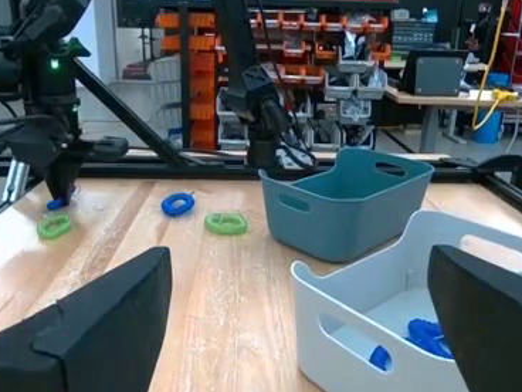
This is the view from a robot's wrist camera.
Would moving the gripper 20 inches in its pointing direction leave it still before the teal bin at <341, 210>? Yes or no? no
What is the lateral distance, with direction, from the gripper tips to the teal bin at <341, 210>? Roughly is fine. 3 inches to the right
